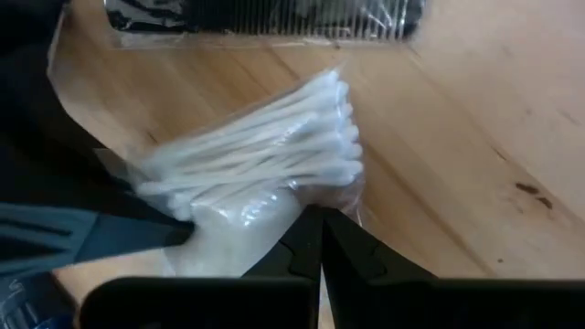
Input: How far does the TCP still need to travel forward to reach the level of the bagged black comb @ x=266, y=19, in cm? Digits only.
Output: 1.5
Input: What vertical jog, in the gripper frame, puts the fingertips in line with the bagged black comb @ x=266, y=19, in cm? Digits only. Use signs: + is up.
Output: 6.7
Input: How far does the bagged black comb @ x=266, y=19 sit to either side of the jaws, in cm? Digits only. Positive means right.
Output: -1.9
